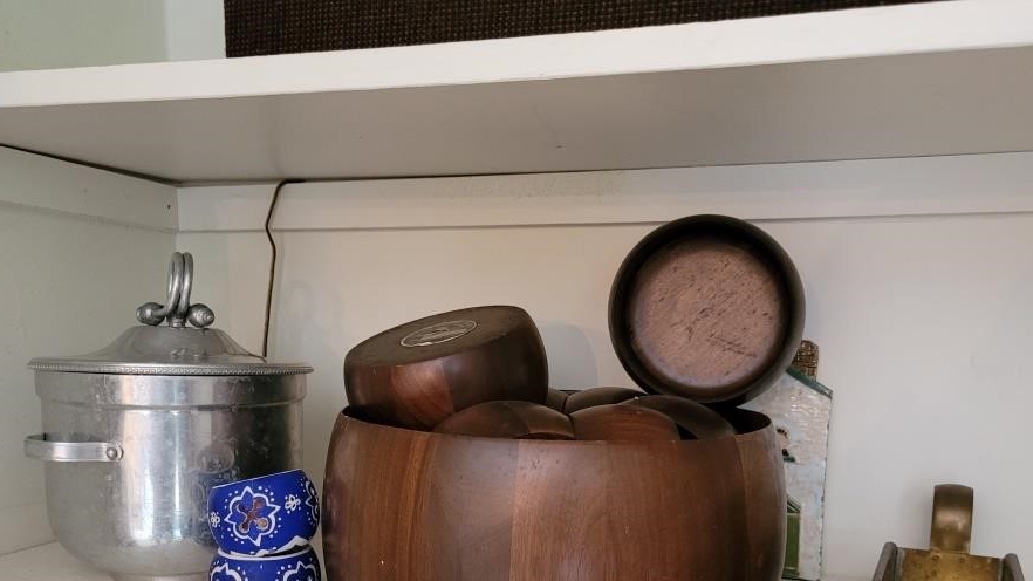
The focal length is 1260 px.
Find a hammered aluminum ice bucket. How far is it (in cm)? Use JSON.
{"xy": [159, 439], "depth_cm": 86.9}
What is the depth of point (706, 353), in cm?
89.5
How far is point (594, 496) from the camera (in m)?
0.702
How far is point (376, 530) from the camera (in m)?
0.744
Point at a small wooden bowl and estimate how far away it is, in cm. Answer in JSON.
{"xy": [445, 366], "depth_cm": 78.2}
